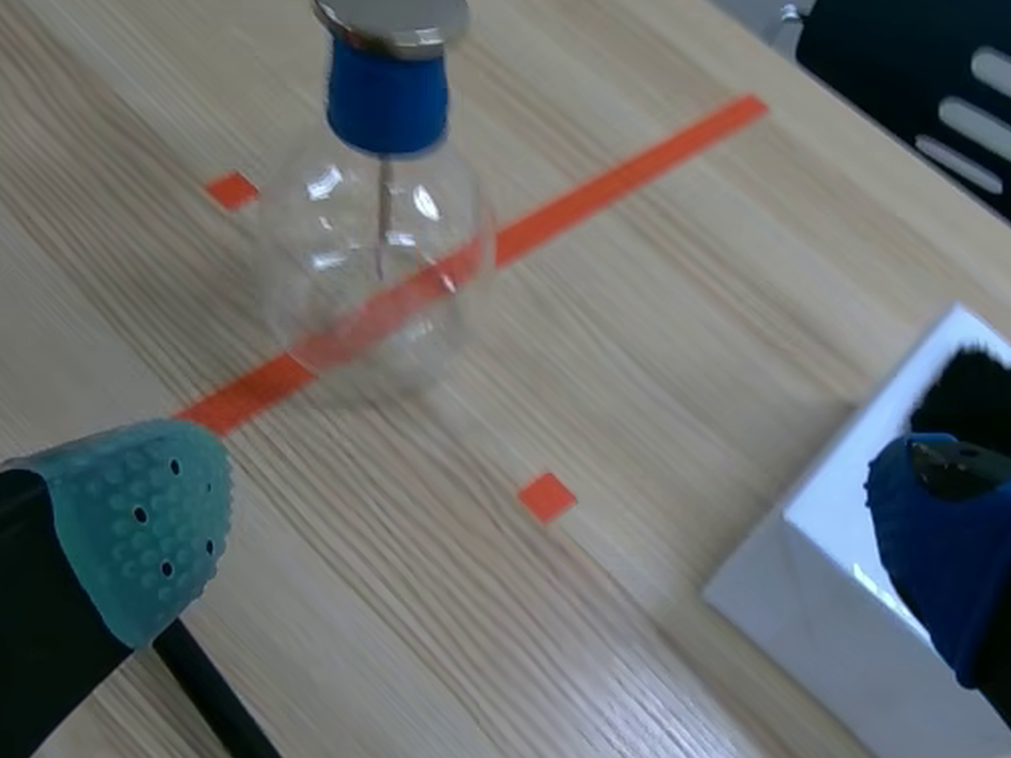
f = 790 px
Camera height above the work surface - 299 millimeters
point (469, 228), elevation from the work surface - 78 millimeters
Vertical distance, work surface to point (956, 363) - 85 millimeters
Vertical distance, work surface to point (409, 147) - 115 millimeters
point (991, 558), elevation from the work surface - 230 millimeters
